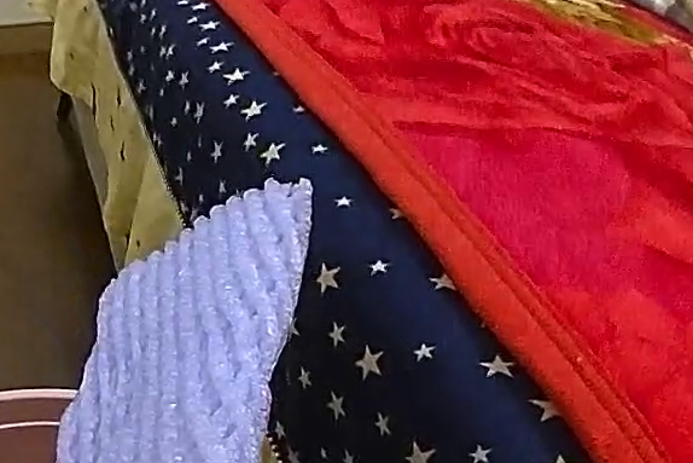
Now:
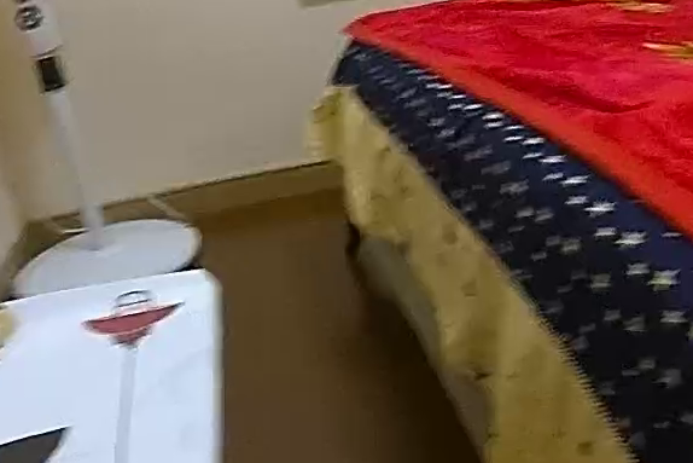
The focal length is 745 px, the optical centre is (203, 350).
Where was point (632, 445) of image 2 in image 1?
hidden
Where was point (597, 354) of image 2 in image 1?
hidden
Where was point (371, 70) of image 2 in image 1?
out of view
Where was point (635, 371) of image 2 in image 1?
hidden
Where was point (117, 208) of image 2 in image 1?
out of view
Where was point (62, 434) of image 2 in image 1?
out of view
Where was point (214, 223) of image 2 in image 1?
out of view
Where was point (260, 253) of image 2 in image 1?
out of view
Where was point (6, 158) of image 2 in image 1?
out of view
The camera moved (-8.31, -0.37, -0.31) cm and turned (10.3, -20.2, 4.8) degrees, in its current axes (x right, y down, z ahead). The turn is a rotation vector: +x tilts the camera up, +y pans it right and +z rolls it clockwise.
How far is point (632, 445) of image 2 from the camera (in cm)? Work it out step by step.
In image 1: hidden, so can't triangulate
Estimated depth ≈ 33.9 cm
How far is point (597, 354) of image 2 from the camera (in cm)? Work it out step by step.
In image 1: hidden, so can't triangulate
Estimated depth ≈ 37.0 cm
